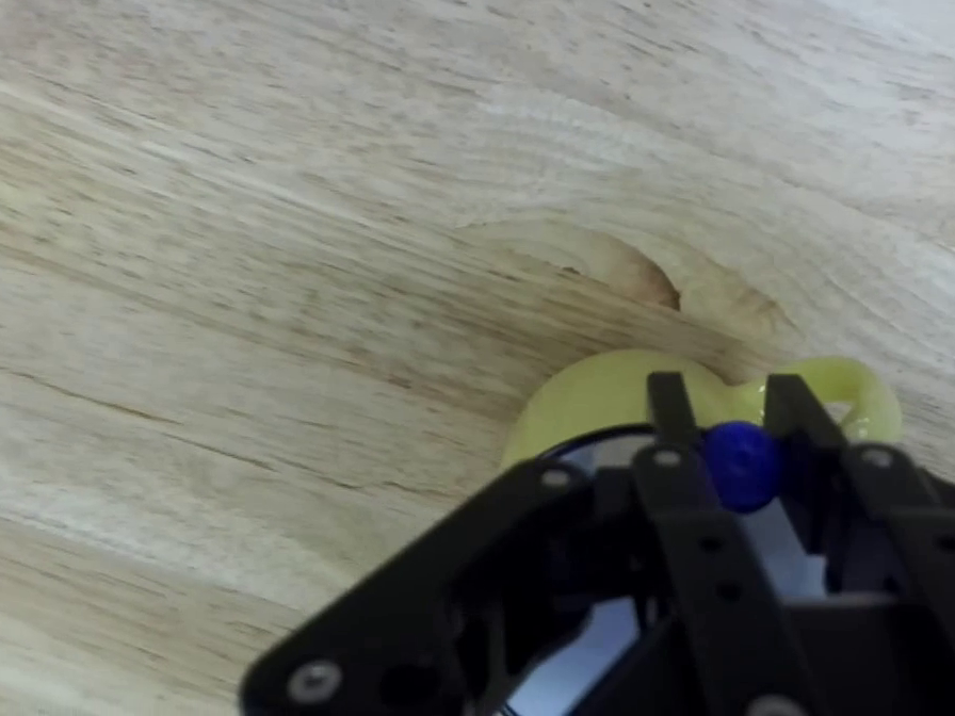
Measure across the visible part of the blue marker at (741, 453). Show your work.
True size ~ 1.7 cm
Edge pixels: (729, 422), (764, 506)
Size in the image = sqrt((764 - 729)**2 + (506 - 422)**2) = 91 px
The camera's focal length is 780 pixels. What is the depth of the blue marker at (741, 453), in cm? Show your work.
Distance = focal length * true size / size in the image = 780 * 1.7 / 91 = 14.6 cm
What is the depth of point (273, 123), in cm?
24.2
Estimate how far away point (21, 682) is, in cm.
29.4
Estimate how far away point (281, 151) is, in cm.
24.4
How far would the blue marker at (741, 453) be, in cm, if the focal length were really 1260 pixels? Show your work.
Distance = focal length * true size / size in the image = 1260 * 1.7 / 91 = 23.5 cm
